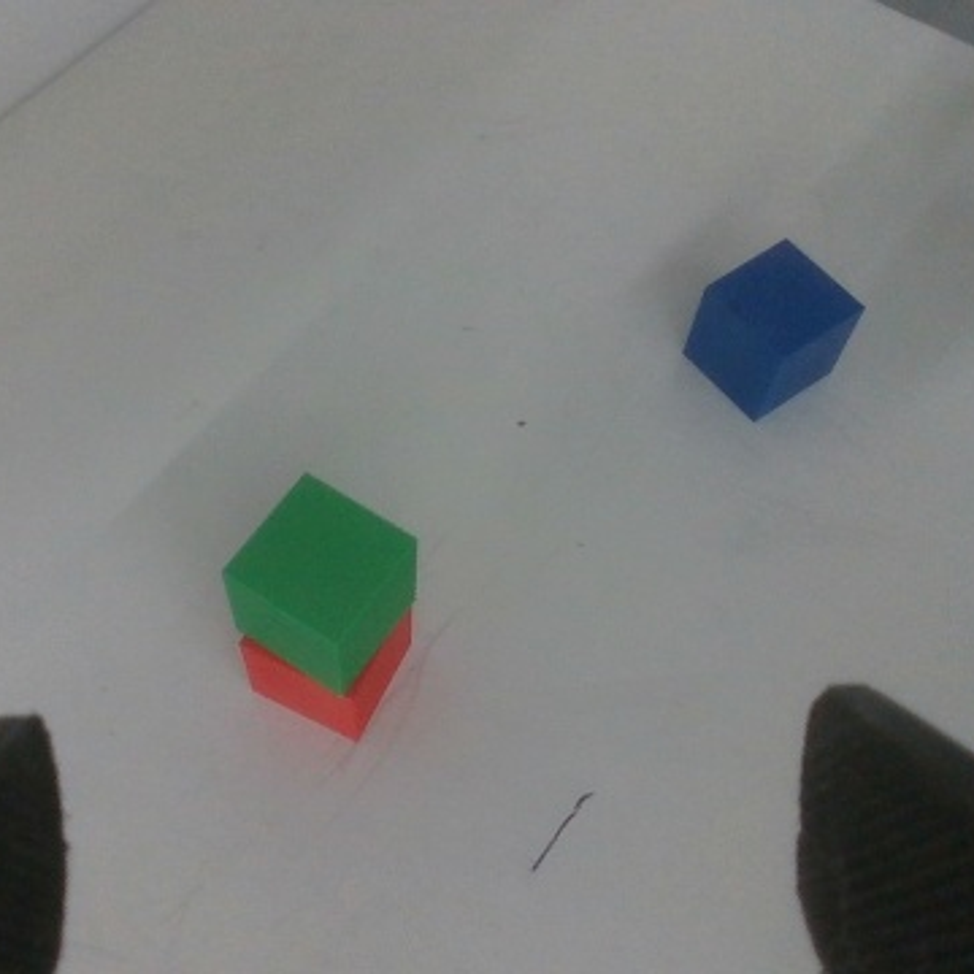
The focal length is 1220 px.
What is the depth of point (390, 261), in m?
0.645
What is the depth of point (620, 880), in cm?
47.6
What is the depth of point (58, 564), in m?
0.559
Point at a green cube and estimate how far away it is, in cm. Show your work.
Position in the image: (323, 569)
Edge pixels: (252, 535), (390, 626)
Apparent size = √((390 − 252)² + (626 − 535)²) = 165 px
Physical size ≈ 6.1 cm
Depth = focal length × physical size / apparent size = 1220 × 6.1 / 165 = 45.1 cm
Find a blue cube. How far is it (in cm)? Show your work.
Position in the image: (772, 323)
Edge pixels: (717, 382), (824, 271)
Apparent size = √((824 − 717)² + (382 − 271)²) = 154 px
Physical size ≈ 6.9 cm
Depth = focal length × physical size / apparent size = 1220 × 6.9 / 154 = 54.7 cm
